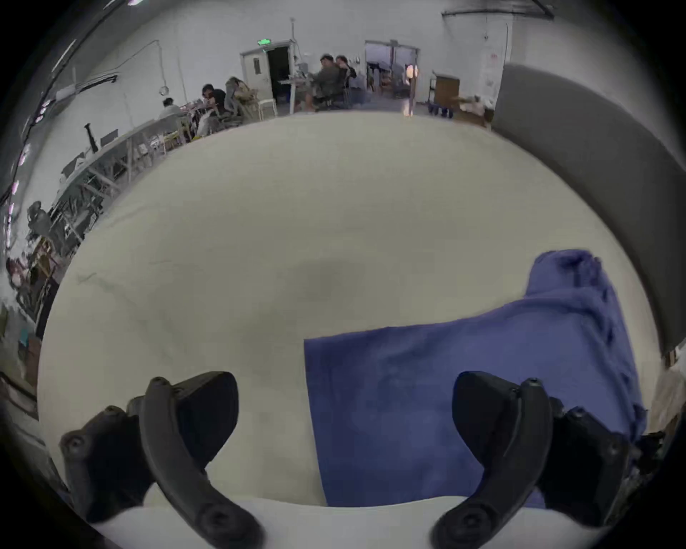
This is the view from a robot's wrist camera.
Measured from the camera, the closer of the surface at (304, 196) and the surface at (288, 257) is the surface at (288, 257).
Measured from the camera, the closer of the surface at (278, 327) and the surface at (291, 260) is the surface at (278, 327).
The estimated depth of the surface at (342, 292) from the camera is 18.7 cm.
